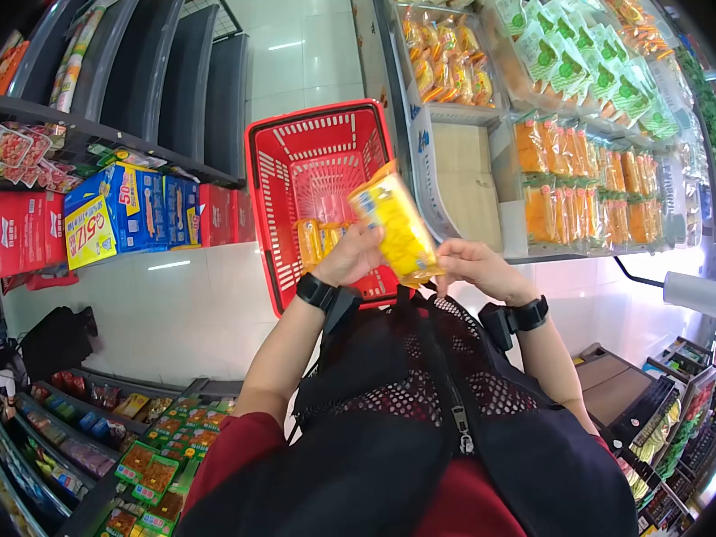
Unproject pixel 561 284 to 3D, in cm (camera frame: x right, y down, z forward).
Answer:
(139.7, 9.2, 150.7)

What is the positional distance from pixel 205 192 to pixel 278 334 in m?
0.79

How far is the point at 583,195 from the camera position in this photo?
41.9 centimetres

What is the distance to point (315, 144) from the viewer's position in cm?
69.3

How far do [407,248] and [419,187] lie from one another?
30.7 centimetres

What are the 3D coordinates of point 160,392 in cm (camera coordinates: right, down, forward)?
(-130.6, 80.1, 132.8)

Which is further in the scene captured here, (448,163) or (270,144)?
(270,144)

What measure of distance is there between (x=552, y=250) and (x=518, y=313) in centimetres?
24.5

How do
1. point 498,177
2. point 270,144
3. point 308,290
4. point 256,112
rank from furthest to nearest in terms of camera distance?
point 256,112 > point 270,144 > point 498,177 > point 308,290

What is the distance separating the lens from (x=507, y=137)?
46.8cm

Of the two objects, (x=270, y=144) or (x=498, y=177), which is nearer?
(x=498, y=177)

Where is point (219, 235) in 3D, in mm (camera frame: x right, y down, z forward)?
(-543, -133, 977)

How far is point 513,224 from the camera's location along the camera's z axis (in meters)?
0.51

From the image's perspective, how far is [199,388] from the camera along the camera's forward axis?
1.36 metres

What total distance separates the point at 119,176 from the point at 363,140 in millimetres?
676

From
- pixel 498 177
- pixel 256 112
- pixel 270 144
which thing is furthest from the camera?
pixel 256 112

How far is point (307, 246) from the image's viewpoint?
761mm

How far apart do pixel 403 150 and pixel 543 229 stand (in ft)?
1.13

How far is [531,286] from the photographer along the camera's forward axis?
301mm

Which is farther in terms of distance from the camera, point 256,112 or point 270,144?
point 256,112

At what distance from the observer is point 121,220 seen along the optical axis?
1.580ft

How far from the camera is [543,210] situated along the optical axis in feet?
1.44

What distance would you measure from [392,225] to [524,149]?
1.177ft
